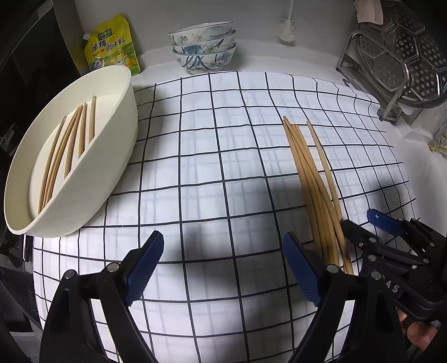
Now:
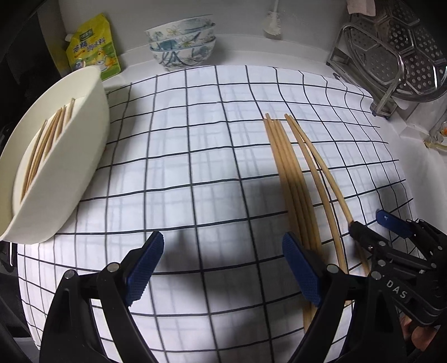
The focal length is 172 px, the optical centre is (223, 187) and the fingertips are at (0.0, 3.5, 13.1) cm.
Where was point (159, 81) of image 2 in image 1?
[184, 83]
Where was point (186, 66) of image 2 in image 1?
[209, 70]
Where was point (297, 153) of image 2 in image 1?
[313, 155]
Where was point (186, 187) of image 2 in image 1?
[218, 183]
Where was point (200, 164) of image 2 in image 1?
[230, 163]
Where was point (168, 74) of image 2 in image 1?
[192, 77]
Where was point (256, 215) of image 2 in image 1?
[280, 208]
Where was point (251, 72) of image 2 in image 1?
[270, 79]
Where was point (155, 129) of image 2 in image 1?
[185, 129]
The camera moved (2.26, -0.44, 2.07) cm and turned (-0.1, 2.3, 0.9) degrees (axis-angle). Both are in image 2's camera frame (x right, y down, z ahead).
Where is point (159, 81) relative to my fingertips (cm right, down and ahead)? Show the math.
In image 1: (184, 83)
Lens distortion: too large to triangulate
Depth ≈ 21.5 cm
Right of the camera ≈ -9.8 cm
Down from the camera ≈ -16.4 cm
Offset = (right, down, depth) - fingertips = (-9.8, -16.4, 21.5) - (0.0, 3.5, 13.1) = (-9.8, -19.9, 8.4) cm
Between the fingers? no
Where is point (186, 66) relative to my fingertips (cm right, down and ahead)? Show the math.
In image 1: (209, 70)
Lens distortion: too large to triangulate
Depth ≈ 22.8 cm
Right of the camera ≈ -6.1 cm
Down from the camera ≈ -20.1 cm
Offset = (right, down, depth) - fingertips = (-6.1, -20.1, 22.8) - (0.0, 3.5, 13.1) = (-6.1, -23.6, 9.7) cm
Between the fingers? no
